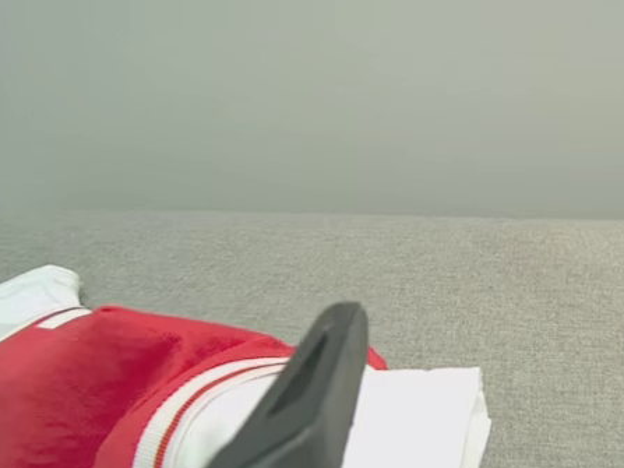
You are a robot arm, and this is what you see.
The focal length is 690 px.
Input: How far does the surface at 599,456 sit from the surface at 201,85? Report lengths in inches. Answer in JSON.
Output: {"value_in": 23.4}
Input: How far does the surface at 69,398 sit from the surface at 115,379? Report lengths in inches. Answer in JSON.
Output: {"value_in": 0.6}
Input: How far does the surface at 303,403 sit from the surface at 473,320? Report lengths in inches. Answer in JSON.
Output: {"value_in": 10.6}
Input: At what distance from the camera does the surface at 440,362 appear? Report lengths in inches. Answer in JSON.
Output: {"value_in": 12.6}
Input: camera distance: the surface at 69,398 less than the surface at 473,320? Answer in JSON.
Output: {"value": true}
Input: Is the surface at 115,379 nearer the camera than the surface at 201,85, or is it the reverse? Answer in JSON.
Output: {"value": "surface at 115,379"}
Input: How much farther than the surface at 303,403 is the surface at 599,456 from the camera? Report lengths in inches. Answer in JSON.
Output: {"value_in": 6.3}
